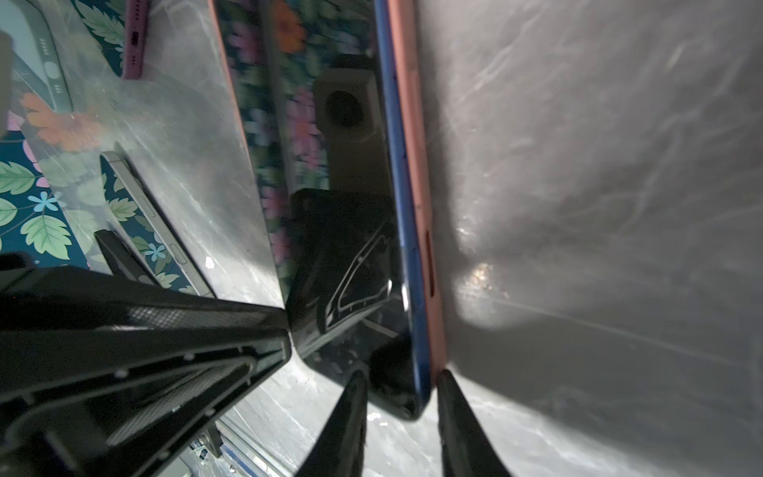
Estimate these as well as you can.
Toward the salmon-pink case @ (416, 165), the blue-framed black phone @ (343, 247) must move in the image in this vertical direction: up.
In the image, the sideways direction toward the blue-framed black phone @ (343, 247) for the gripper is left.
